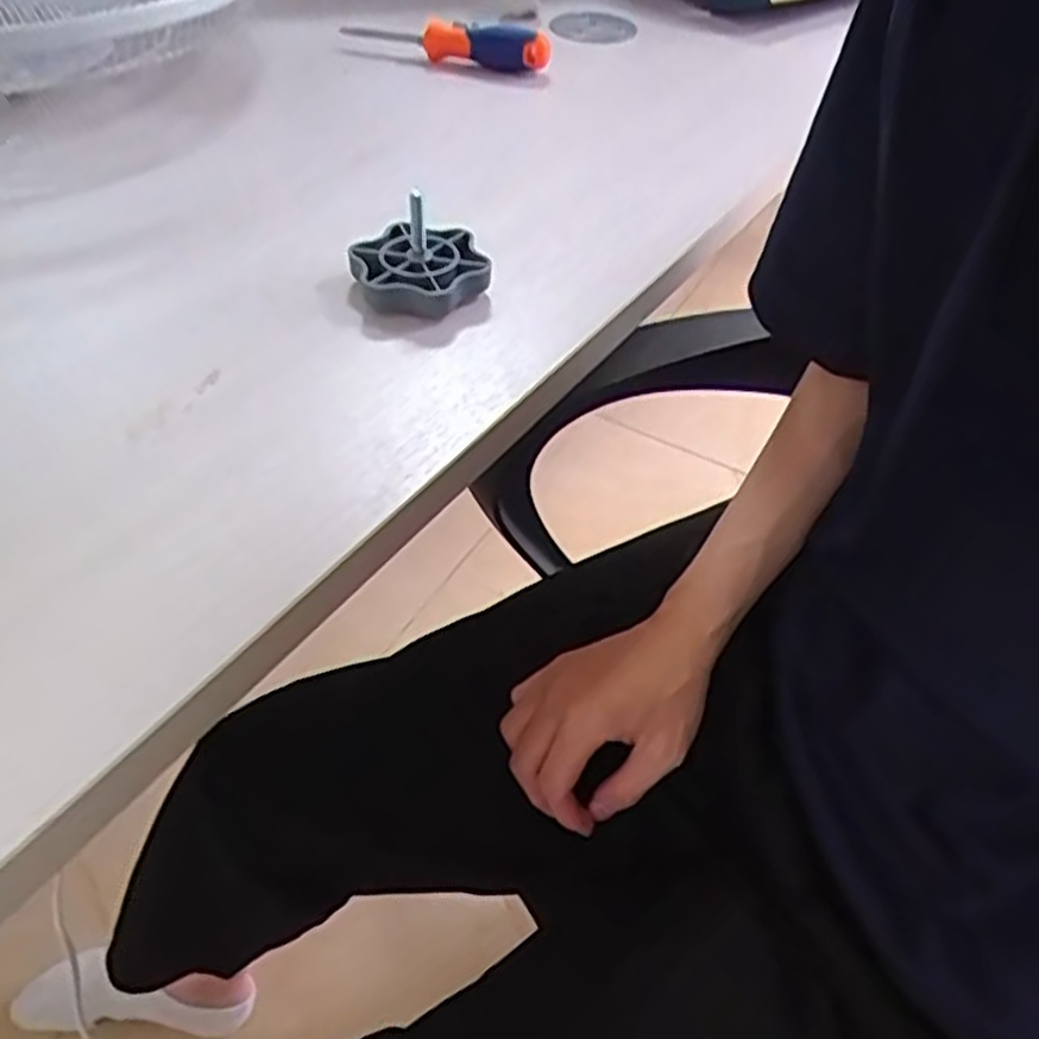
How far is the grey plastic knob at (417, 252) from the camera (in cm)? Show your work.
Endpoints: (374, 311), (466, 229)
Physical size ≈ 6.7 cm
Size in pixels = √((466 − 374)² + (311 − 229)²) = 123 px
Focal length ≈ 870 px
Distance = focal length × physical size / size in pixels = 870 × 6.7 / 123 = 47.4 cm
